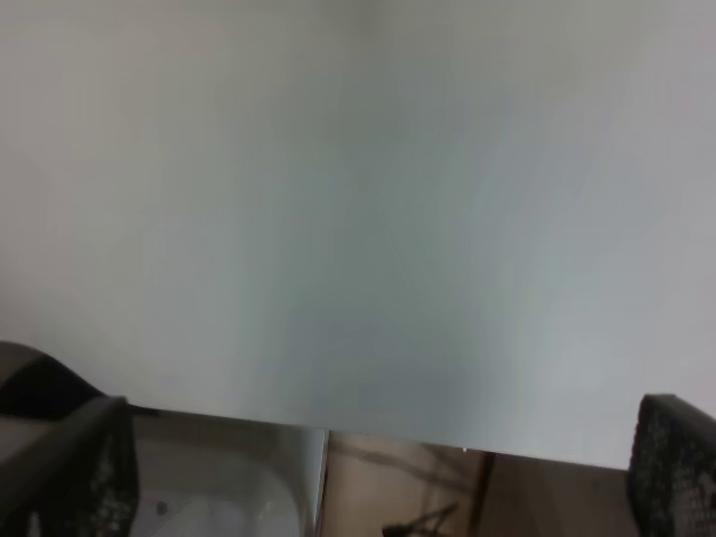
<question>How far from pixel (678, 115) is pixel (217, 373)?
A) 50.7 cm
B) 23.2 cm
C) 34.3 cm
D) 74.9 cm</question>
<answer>B</answer>
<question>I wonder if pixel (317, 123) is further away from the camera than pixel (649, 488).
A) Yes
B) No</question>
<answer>A</answer>
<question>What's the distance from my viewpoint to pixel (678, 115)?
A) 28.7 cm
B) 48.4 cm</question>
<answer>A</answer>
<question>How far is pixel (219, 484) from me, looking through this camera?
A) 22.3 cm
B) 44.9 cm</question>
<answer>B</answer>
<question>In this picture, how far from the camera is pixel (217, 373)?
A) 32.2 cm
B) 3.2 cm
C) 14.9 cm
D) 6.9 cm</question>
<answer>A</answer>
